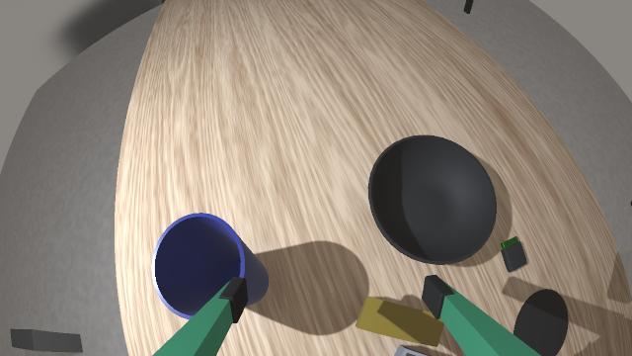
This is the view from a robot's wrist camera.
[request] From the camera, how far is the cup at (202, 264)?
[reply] Close to 8.6 inches.
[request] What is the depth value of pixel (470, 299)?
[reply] Roughly 8.7 inches from the viewpoint.
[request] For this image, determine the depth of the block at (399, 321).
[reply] About 7.9 inches.
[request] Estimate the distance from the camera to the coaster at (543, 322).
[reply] 7.2 inches from the camera.
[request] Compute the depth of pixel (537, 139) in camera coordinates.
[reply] It's roughly 11.9 inches from the lens.
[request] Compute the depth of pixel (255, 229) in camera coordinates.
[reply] Roughly 11.0 inches.
